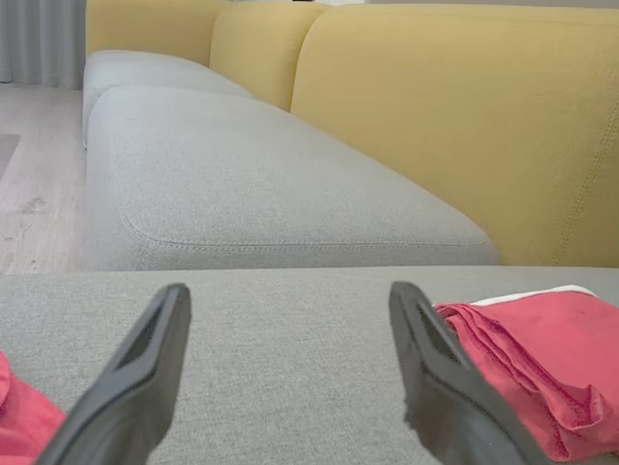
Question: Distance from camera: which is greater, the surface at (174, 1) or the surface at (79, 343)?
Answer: the surface at (174, 1)

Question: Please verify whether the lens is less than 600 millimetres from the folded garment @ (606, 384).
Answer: yes

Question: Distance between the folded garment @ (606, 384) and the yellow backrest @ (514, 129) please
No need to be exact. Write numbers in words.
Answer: six hundred nineteen millimetres

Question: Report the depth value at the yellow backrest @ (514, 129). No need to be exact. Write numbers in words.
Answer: eight hundred seven millimetres

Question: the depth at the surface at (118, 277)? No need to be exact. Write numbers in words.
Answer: three hundred eighty-one millimetres

